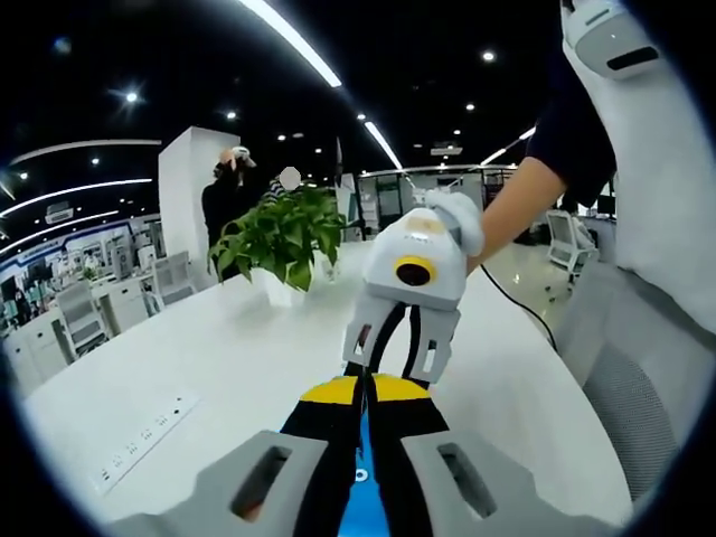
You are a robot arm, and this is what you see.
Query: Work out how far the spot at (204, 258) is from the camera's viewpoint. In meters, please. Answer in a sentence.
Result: Seen from the camera, the spot at (204, 258) lies at a depth of 2.501 m.
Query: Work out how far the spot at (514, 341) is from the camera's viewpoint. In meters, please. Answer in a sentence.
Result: Seen from the camera, the spot at (514, 341) lies at a depth of 0.344 m.
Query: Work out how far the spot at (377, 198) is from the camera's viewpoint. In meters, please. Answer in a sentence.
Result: Seen from the camera, the spot at (377, 198) lies at a depth of 5.457 m.
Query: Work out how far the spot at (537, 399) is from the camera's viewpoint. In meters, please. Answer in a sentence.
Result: Seen from the camera, the spot at (537, 399) lies at a depth of 0.207 m.
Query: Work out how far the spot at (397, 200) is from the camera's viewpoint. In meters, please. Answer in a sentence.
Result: Seen from the camera, the spot at (397, 200) lies at a depth of 5.375 m.
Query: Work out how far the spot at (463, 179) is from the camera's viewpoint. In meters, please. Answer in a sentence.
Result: Seen from the camera, the spot at (463, 179) lies at a depth of 5.097 m.
